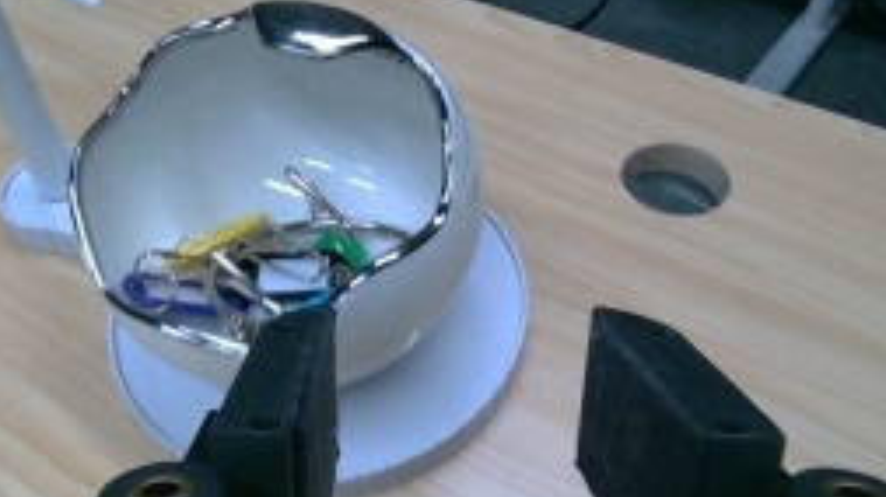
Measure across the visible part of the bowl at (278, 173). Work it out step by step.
True span ≈ 13.3 cm
Edge pixels: (71, 192), (478, 192)
Span in pixels = 478 - 71 = 407 px
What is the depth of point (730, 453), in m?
0.07
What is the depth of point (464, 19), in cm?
44.4
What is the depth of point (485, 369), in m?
0.28
